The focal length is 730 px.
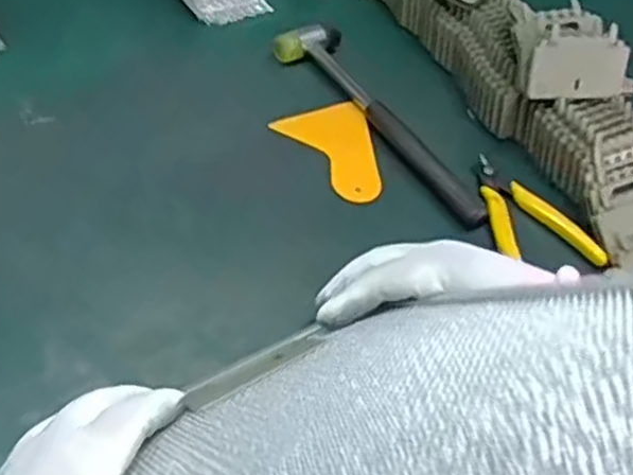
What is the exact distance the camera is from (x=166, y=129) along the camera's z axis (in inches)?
22.12

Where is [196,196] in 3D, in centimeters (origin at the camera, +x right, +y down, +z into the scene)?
(-8.7, -3.0, 53.0)

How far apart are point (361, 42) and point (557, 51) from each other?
177 millimetres

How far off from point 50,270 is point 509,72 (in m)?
0.382

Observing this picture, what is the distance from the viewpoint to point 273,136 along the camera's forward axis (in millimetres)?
577

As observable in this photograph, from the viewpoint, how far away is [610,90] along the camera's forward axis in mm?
586

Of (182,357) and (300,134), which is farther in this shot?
(300,134)

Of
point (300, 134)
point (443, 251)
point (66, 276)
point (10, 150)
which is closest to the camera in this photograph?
point (443, 251)

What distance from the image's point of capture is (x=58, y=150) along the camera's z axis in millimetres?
529

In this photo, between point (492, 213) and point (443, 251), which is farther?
point (492, 213)

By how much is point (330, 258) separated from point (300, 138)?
0.389ft

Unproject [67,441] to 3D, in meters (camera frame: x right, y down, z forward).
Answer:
(-0.108, 0.088, 0.315)

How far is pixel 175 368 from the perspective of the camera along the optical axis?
43.8cm

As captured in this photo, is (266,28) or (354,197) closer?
(354,197)

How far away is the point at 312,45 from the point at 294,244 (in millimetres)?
207

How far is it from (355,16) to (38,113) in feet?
0.999

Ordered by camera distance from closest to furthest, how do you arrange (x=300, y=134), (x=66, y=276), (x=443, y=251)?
1. (x=443, y=251)
2. (x=66, y=276)
3. (x=300, y=134)

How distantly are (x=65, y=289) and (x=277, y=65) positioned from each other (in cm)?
27.4

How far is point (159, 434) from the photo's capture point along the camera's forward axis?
0.351 meters

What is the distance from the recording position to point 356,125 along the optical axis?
23.10 inches

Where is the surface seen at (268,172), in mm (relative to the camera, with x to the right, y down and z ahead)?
(-36, -49, 552)

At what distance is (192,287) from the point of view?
0.479 metres

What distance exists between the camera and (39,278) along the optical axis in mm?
466
